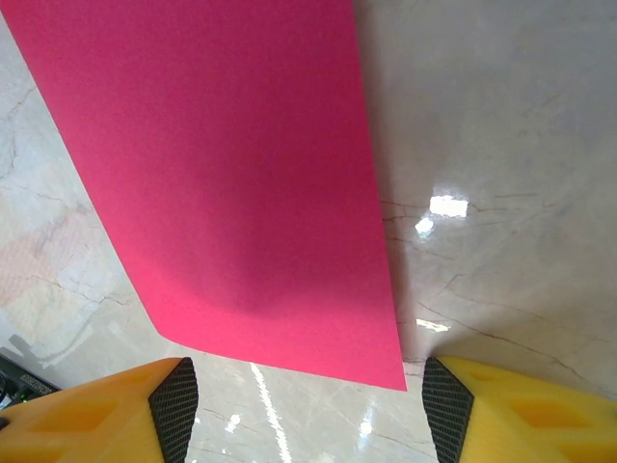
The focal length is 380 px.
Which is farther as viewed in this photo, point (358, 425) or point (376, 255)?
point (358, 425)

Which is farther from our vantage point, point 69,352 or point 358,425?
point 69,352

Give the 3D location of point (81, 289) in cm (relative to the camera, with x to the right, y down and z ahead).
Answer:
(-10.5, 2.7, 17.7)

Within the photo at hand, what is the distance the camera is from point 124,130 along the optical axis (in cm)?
9.8

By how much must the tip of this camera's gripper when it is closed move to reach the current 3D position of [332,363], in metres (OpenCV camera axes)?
(0.007, 0.002, 0.016)

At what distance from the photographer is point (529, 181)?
6.0 centimetres

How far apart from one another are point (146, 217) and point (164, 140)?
31 millimetres

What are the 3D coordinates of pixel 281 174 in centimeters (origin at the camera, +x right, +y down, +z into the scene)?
(-0.5, -1.3, 8.2)

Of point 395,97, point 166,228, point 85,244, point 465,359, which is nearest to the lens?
point 395,97

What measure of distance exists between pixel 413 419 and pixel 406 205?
0.07 meters

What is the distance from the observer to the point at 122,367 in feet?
0.69

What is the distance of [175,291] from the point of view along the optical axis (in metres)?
0.13

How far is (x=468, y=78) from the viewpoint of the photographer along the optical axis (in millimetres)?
56

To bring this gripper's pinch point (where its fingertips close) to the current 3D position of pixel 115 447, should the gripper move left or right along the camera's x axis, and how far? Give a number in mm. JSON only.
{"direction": "left", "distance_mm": 30}

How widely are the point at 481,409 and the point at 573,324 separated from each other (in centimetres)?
2.3

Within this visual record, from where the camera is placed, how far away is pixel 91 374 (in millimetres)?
253

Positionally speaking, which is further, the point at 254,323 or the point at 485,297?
the point at 254,323

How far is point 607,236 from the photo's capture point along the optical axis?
58 millimetres

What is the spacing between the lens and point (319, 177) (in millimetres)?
77

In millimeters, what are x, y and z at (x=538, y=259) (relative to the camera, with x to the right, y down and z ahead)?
(41, 5, 66)

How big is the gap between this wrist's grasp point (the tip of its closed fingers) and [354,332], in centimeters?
1.6

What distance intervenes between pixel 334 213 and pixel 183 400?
5.4cm

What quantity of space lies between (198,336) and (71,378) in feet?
0.71

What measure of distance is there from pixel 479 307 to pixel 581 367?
2.2 centimetres

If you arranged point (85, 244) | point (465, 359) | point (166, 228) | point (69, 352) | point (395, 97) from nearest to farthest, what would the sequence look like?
point (395, 97)
point (465, 359)
point (166, 228)
point (85, 244)
point (69, 352)

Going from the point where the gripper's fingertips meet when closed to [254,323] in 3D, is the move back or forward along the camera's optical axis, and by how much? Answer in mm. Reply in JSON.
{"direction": "forward", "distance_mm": 24}

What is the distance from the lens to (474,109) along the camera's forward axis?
5.8cm
